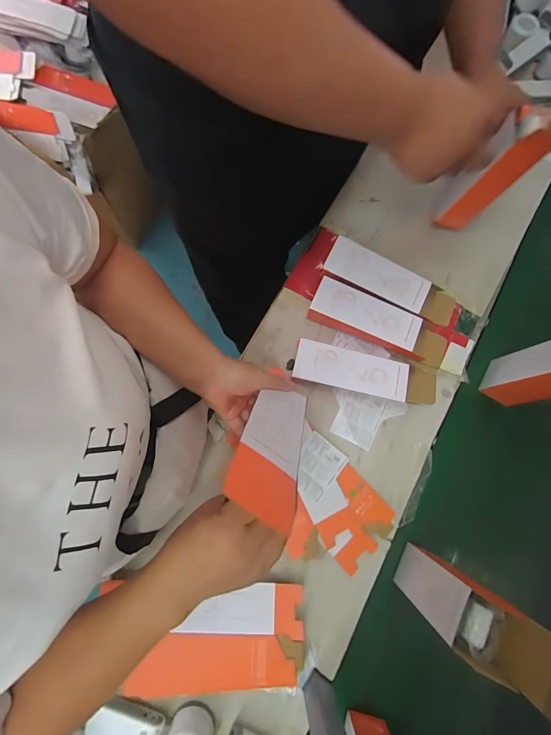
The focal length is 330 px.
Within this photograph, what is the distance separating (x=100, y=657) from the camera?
0.266m

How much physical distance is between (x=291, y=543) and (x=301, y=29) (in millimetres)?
559

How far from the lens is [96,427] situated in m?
0.205

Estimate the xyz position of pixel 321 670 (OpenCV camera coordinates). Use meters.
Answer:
(0.063, 0.417, 0.459)

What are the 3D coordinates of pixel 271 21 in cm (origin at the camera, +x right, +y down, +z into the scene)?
(-0.3, -23.3, 22.5)

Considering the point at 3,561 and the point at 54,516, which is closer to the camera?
the point at 3,561

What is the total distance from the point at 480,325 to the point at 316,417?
34.4 centimetres

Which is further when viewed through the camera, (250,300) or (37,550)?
(250,300)

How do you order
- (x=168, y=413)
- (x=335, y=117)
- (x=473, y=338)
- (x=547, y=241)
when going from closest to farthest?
1. (x=335, y=117)
2. (x=168, y=413)
3. (x=473, y=338)
4. (x=547, y=241)

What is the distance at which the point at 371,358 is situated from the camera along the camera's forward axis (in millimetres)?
516

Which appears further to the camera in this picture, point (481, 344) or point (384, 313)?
point (481, 344)

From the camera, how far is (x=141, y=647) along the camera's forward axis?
27.3 centimetres

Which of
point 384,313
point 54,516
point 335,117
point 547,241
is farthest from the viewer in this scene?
point 547,241

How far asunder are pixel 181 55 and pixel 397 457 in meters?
0.544

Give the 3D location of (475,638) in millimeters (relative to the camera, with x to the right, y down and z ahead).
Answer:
(207, 280, 345)

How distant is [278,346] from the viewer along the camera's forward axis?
567 mm

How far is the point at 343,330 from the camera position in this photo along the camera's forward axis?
1.887ft

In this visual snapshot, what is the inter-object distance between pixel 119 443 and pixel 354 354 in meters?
0.380

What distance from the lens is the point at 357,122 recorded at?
326 mm

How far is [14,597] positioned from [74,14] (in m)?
1.315

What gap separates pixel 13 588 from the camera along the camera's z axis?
0.179m

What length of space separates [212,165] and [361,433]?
0.475 metres

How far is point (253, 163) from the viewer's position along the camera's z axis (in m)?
0.496
